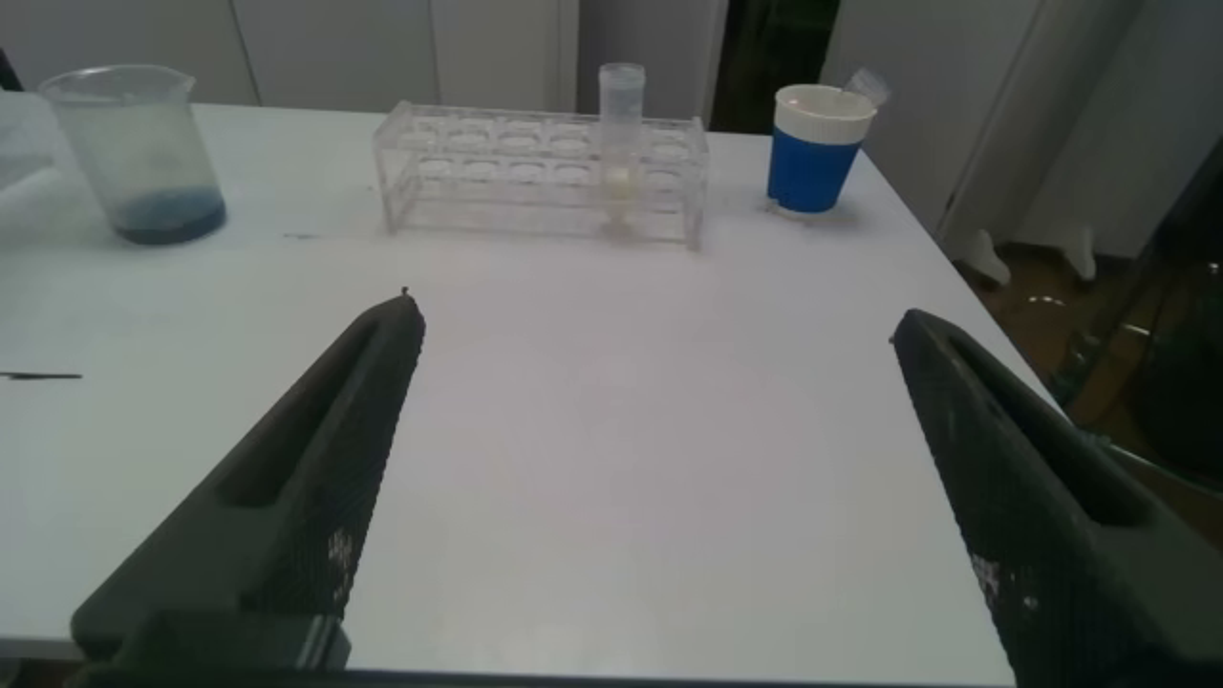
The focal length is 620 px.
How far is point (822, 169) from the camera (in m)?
0.484
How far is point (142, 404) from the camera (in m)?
0.329
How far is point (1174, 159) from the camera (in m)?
1.634
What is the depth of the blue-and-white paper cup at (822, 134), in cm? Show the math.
Actual span ~ 10.0 cm
Edges: (816, 211), (827, 87)
Span in pixels = sqrt((827 - 816)**2 + (211 - 87)**2) = 124 px
Distance = focal length * actual span / span in pixels = 620 * 10.0 / 124 = 50.0 cm
